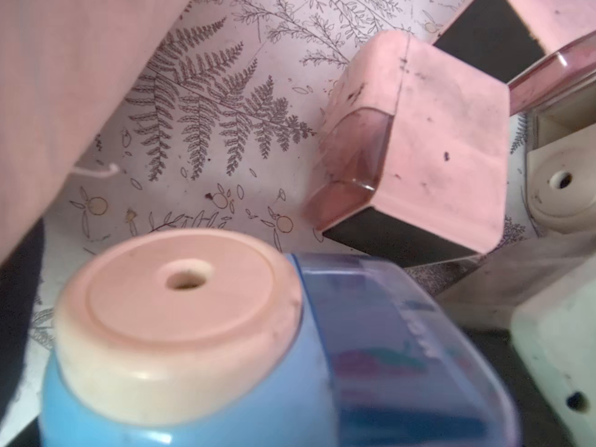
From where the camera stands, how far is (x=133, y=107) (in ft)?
0.46

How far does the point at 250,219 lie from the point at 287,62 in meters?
0.09

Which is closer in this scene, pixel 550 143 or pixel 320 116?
pixel 320 116

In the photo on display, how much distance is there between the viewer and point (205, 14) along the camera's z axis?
0.17 meters

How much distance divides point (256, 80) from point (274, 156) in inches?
1.73

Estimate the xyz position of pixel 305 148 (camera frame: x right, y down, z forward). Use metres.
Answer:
(0.003, -0.038, 0.168)

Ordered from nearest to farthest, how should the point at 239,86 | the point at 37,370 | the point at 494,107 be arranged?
the point at 37,370, the point at 494,107, the point at 239,86

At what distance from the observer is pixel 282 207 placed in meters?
0.16

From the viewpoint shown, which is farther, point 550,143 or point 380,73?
point 550,143

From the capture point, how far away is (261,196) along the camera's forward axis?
6.04 inches

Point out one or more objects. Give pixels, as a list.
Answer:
- blue sharpener (185,366)

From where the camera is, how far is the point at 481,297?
0.14m

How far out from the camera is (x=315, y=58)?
0.18 m

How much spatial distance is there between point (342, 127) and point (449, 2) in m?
0.18

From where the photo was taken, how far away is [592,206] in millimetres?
172

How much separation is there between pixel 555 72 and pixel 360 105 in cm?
11.5

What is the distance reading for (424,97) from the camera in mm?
126

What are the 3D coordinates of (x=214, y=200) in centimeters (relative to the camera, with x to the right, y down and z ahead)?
(-4.1, -1.1, 14.5)
